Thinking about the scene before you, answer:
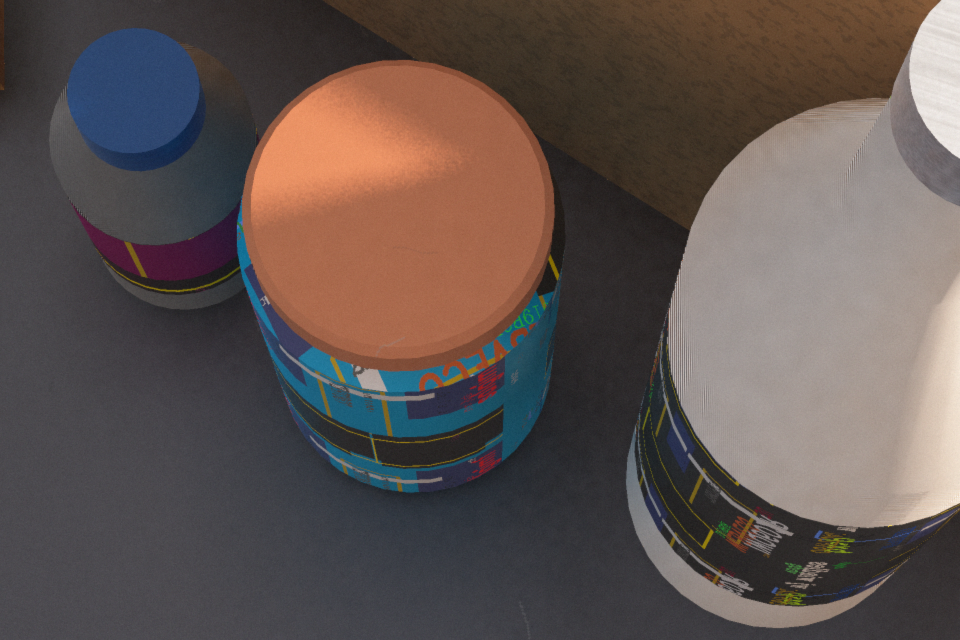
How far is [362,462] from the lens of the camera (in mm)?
601

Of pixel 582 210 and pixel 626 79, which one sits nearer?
pixel 626 79

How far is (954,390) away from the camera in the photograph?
0.42 m

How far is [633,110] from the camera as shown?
1.952 ft

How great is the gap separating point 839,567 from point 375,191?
0.13m

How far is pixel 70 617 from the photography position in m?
0.62

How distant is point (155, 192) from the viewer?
0.57m

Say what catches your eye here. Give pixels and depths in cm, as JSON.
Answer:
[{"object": "bottle", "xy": [156, 164], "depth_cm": 56.0}]

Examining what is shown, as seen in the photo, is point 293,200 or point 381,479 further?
point 381,479

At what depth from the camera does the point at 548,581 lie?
2.058 ft

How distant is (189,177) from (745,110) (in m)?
0.13

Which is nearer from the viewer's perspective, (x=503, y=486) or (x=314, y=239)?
(x=314, y=239)

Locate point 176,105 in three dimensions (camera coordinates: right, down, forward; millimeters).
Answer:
(-68, -48, 553)

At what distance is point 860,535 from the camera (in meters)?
0.49

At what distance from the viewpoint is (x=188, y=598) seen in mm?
627

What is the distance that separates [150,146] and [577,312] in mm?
142

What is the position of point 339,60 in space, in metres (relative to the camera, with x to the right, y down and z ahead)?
(-0.038, -0.070, 0.663)
